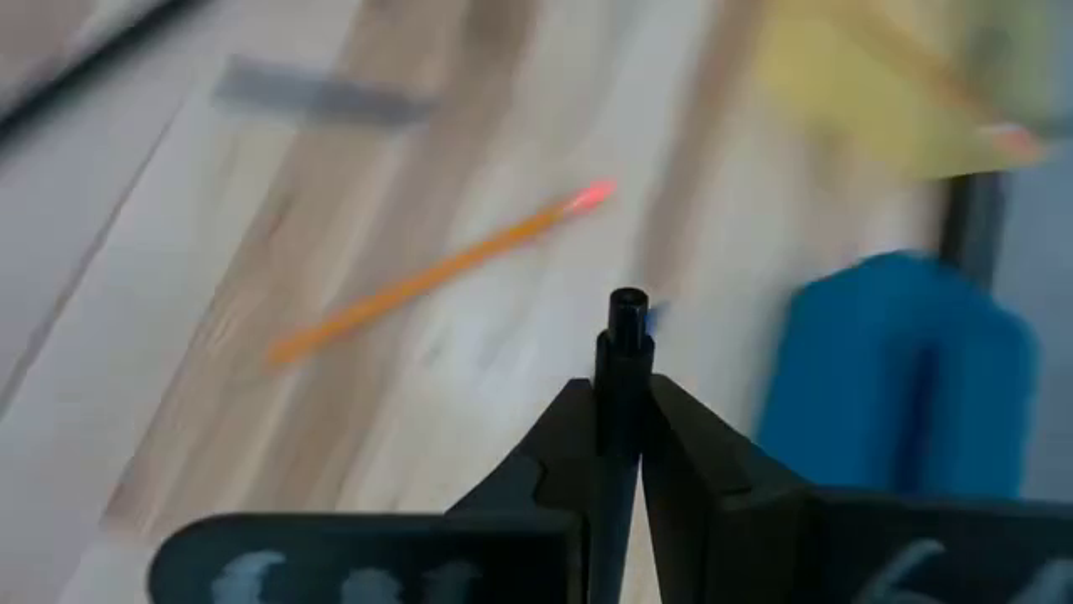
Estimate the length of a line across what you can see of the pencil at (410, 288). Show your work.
Real size ~ 18.8 cm
Endpoints: (270, 359), (616, 185)
Size in the image = sqrt((616 - 270)**2 + (359 - 185)**2) = 387 px
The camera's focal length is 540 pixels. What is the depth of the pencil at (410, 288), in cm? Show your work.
Depth = focal length * real size / size in the image = 540 * 18.8 / 387 = 26.2 cm
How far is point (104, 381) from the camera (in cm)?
20.5
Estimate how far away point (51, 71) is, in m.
0.209
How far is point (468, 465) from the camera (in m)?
0.250
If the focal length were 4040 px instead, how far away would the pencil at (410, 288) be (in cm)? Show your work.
Depth = focal length * real size / size in the image = 4040 * 18.8 / 387 = 196.3 cm
